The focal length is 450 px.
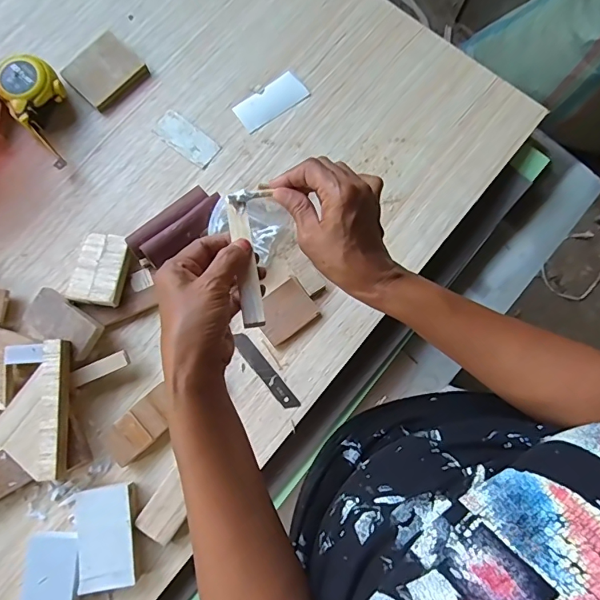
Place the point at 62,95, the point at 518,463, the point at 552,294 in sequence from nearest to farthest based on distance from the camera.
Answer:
1. the point at 518,463
2. the point at 62,95
3. the point at 552,294

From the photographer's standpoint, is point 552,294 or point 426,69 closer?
point 426,69

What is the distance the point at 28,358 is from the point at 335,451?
319mm

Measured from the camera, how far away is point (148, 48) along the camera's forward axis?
558mm

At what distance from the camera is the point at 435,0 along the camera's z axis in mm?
1412

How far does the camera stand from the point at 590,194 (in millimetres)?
583

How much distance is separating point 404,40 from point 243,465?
53.3 centimetres

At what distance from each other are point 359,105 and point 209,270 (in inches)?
13.52

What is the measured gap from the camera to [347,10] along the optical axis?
0.57m

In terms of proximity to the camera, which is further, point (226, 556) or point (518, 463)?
point (226, 556)

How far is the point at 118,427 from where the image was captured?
46.2 cm

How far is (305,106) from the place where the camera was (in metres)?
0.55

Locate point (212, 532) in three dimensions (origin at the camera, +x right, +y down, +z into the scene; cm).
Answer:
(-5.5, 14.7, 28.4)

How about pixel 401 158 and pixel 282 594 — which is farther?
pixel 401 158

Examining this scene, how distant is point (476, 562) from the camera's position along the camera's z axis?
19.6 cm

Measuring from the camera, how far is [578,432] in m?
0.22

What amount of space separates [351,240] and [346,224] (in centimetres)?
1.2

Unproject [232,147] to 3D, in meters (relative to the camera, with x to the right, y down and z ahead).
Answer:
(-0.080, -0.181, 0.534)

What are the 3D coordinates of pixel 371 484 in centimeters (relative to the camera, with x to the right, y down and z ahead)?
(4.7, 12.2, 29.7)

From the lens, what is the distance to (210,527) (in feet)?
0.93

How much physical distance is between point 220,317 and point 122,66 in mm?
409

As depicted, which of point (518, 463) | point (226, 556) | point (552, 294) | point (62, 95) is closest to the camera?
point (518, 463)

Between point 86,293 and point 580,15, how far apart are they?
3.886 ft
